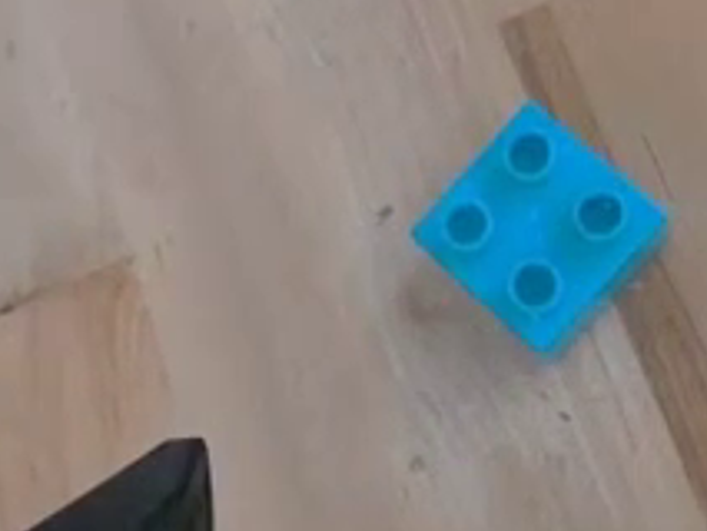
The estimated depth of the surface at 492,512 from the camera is 0.198 metres.
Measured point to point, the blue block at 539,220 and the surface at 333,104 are 0.057 metres apart.
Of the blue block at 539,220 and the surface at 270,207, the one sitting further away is the surface at 270,207.
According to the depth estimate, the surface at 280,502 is 0.210 metres from the camera.
